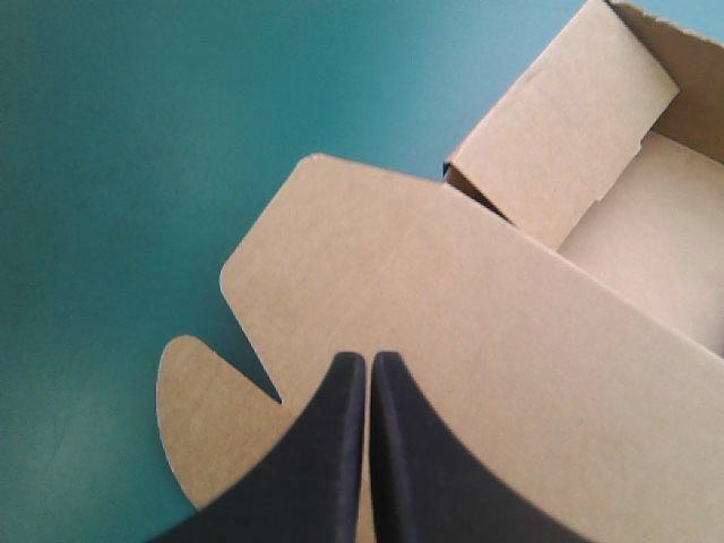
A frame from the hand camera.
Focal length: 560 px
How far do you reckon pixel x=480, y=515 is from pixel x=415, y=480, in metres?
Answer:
~0.011 m
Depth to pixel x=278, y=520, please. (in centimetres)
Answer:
~6.3 cm
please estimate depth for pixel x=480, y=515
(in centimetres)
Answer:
~6.5 cm
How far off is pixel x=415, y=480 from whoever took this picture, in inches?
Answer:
~2.9 in
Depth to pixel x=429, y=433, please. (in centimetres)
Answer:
~8.7 cm
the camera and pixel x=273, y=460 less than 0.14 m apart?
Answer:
Yes
